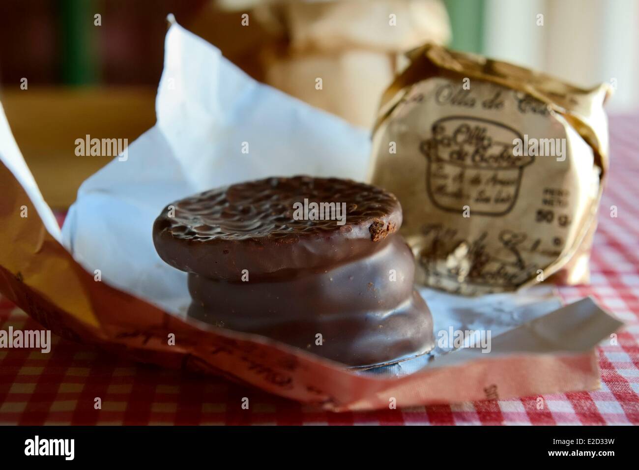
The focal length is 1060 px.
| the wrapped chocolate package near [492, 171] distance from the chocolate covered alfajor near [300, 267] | 8.1 cm |
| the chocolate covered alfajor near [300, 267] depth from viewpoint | 23.2 cm |
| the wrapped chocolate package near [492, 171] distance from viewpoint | 29.0 cm |
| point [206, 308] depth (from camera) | 24.3 cm |
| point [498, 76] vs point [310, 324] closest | Point [310, 324] |
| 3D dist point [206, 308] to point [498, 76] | 10.4 cm |
